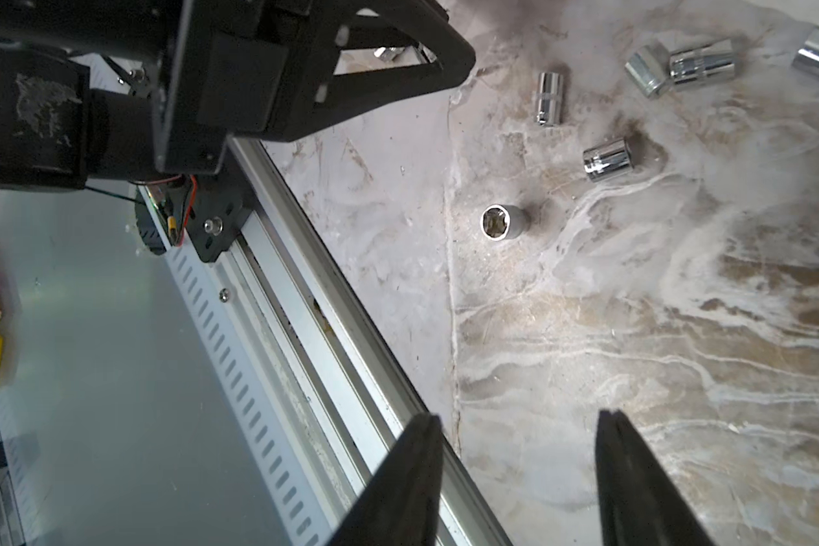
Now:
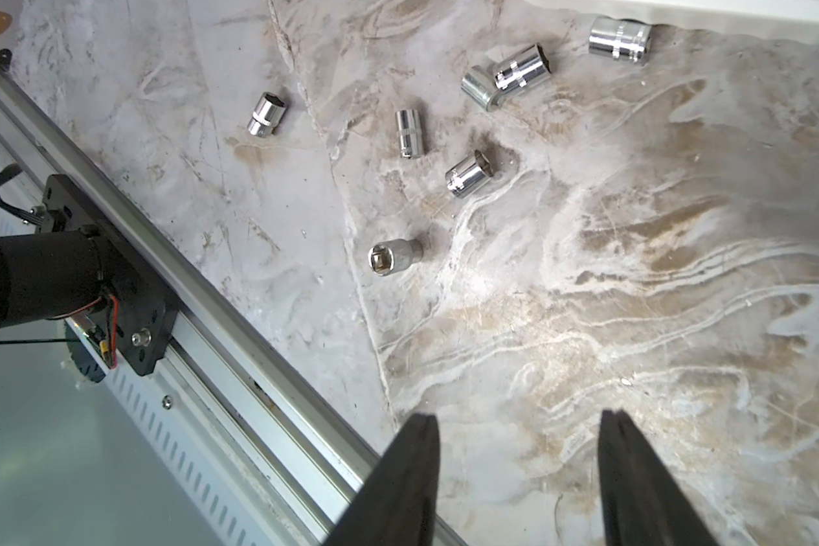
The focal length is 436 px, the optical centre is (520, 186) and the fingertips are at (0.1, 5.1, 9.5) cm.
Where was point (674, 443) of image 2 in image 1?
[774, 509]
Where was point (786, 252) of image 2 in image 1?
out of view
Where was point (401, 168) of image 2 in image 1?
[526, 132]
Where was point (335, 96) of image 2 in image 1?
[470, 38]
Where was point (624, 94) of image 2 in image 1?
[815, 120]
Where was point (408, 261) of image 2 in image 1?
[518, 232]
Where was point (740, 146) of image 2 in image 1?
out of view
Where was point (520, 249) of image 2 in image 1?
[643, 253]
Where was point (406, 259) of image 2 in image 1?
[518, 230]
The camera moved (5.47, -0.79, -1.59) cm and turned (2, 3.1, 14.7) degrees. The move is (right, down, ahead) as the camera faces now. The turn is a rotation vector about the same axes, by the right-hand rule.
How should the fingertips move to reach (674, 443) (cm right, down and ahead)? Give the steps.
In image 1: (774, 509)
Lens distortion: small
Corrected for the turn = (774, 509) rotated by (-2, -3.1, -14.7) degrees = (823, 449)
Disparity in x = 823 - 674 = 149 px
Pixels from centre = 823 - 520 = 303 px
Depth = (focal length * move right - pixels from centre * move ahead) / disparity = (436 * 5.47 - 303 * (-1.59)) / 149 = (2384.92 - (-481.77)) / 149 = 2866.69 / 149 = 19.2 cm
Right of the camera: about 6.8 cm
Down from the camera: about 10.6 cm
From the fingertips = (right, down, depth) - fingertips = (6.8, 10.6, 19.2) - (0.1, 5.1, 9.5) = (6.7, 5.5, 9.7) cm
Between the fingers? no
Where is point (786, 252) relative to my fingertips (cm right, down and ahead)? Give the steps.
In image 1: out of view, so can't triangulate
Estimated depth: about 18.1 cm
Right of the camera: about 11.1 cm
Down from the camera: about 2.5 cm
From the fingertips = (right, down, depth) - fingertips = (11.1, 2.5, 18.1) - (0.1, 5.1, 9.5) = (11.0, -2.6, 8.6) cm
Between the fingers? no
